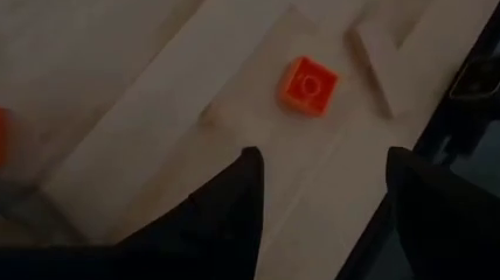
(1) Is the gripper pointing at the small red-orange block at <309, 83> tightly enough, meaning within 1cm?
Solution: No.
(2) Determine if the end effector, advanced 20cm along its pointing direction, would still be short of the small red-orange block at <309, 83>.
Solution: No.
